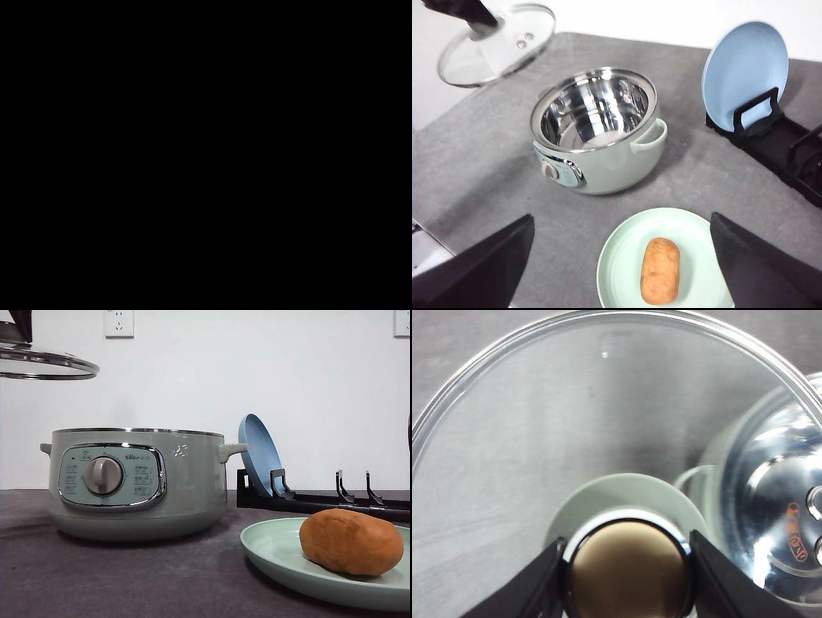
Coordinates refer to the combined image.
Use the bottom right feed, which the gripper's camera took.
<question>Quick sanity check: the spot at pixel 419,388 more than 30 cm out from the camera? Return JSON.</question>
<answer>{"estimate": true}</answer>
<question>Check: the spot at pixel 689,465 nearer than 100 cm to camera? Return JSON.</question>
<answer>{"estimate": true}</answer>
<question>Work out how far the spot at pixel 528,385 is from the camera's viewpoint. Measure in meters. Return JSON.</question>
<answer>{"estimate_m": 0.449}</answer>
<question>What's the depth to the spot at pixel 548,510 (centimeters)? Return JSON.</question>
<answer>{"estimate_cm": 41.4}</answer>
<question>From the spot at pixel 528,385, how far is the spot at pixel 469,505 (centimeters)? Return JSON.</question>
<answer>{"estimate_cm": 17.3}</answer>
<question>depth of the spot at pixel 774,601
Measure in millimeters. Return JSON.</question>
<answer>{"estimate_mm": 70}</answer>
